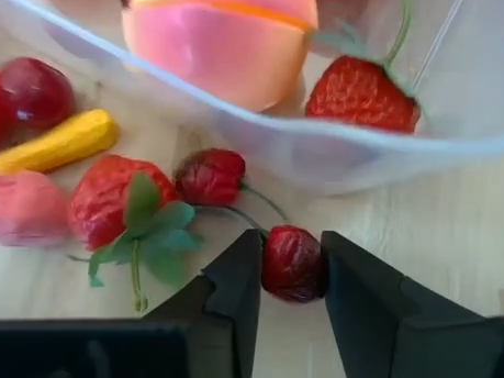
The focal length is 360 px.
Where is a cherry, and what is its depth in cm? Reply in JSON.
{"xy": [36, 85], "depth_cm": 11.5}
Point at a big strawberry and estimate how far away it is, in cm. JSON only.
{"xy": [97, 201], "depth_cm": 10.1}
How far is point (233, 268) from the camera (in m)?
0.078
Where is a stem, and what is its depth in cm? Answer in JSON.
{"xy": [246, 187], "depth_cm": 12.2}
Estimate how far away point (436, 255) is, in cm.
11.5
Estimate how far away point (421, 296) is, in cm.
6.6
